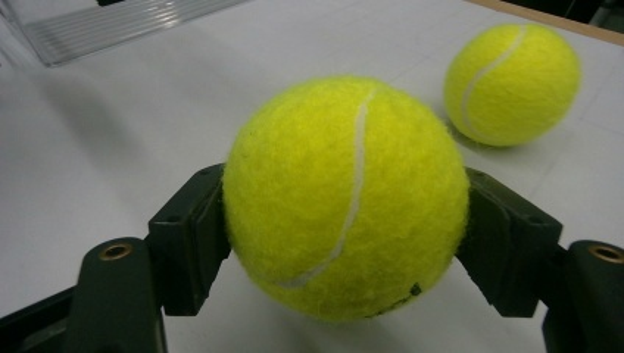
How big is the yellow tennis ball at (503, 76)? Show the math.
Actual size ≈ 6.1 cm
Edge pixels: (469, 42), (552, 125)
Size in pixels = √((552 - 469)² + (125 - 42)²) = 117 px
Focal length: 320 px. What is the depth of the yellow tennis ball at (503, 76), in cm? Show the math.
Distance = focal length × actual size / size in pixels = 320 × 6.1 / 117 = 16.7 cm
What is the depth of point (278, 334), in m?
0.122
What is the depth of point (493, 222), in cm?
7.1
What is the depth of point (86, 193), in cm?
16.5
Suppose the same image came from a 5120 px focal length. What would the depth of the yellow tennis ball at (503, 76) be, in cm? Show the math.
Distance = focal length × actual size / size in pixels = 5120 × 6.1 / 117 = 266.9 cm
